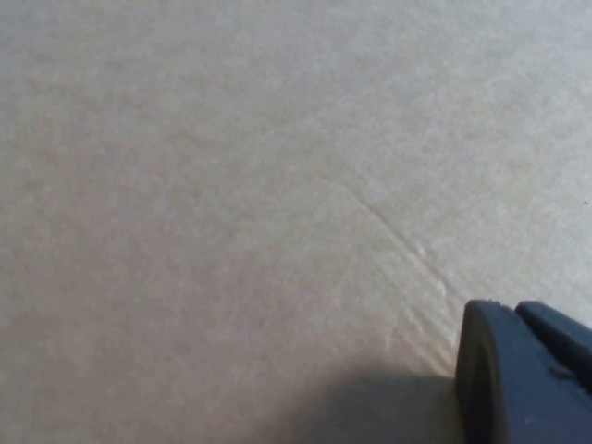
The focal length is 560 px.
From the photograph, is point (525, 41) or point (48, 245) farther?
point (525, 41)

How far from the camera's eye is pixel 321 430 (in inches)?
4.68

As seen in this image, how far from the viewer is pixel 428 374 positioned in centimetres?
12.8

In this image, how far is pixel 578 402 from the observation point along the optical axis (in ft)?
0.257

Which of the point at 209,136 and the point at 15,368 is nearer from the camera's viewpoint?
the point at 15,368

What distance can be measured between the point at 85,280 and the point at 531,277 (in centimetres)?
10.7

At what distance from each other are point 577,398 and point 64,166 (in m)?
0.125

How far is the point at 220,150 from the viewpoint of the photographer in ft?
0.500

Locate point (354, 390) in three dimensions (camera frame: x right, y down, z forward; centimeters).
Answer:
(1.2, 3.6, 12.3)

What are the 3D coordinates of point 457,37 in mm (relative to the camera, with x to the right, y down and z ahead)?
(52, -62, 186)

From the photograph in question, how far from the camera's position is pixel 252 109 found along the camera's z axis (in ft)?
0.530

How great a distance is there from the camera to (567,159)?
160 millimetres

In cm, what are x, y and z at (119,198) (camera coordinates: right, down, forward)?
(-4.5, -0.7, 14.2)

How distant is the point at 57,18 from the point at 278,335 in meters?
0.123

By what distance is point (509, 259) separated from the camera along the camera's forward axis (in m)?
0.141

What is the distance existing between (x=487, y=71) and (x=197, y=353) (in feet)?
0.409

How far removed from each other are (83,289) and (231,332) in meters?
0.035

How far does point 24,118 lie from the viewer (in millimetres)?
153

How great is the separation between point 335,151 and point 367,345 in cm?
5.5

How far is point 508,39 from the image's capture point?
188mm
